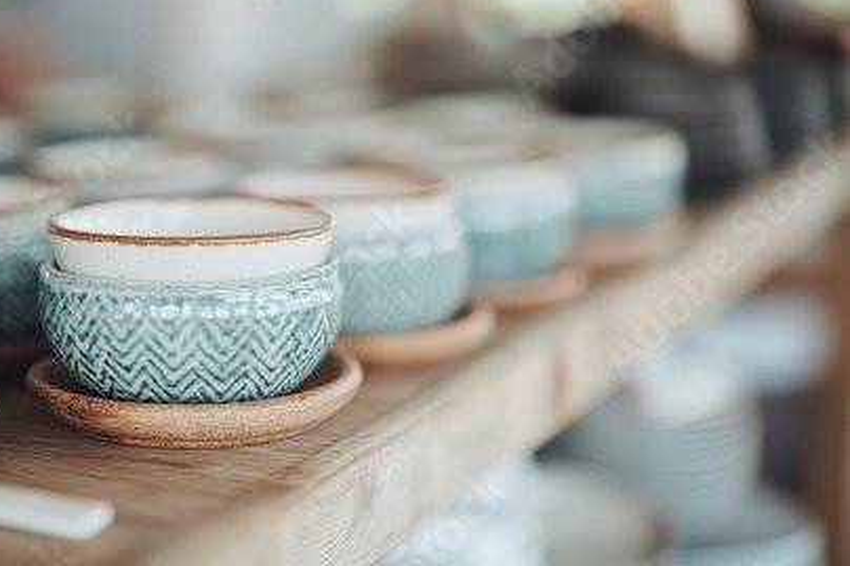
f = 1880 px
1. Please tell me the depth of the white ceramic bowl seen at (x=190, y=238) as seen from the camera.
The white ceramic bowl seen at (x=190, y=238) sits about 67.6 cm away.
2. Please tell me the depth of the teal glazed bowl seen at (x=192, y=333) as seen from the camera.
The teal glazed bowl seen at (x=192, y=333) sits about 67.5 cm away.
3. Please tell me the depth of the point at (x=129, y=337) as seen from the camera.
The point at (x=129, y=337) sits about 67.7 cm away.
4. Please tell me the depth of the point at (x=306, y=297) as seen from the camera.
The point at (x=306, y=297) sits about 69.5 cm away.
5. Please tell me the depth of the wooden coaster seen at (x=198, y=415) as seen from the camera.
The wooden coaster seen at (x=198, y=415) sits about 68.0 cm away.
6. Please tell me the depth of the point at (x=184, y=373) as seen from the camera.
The point at (x=184, y=373) sits about 68.0 cm away.
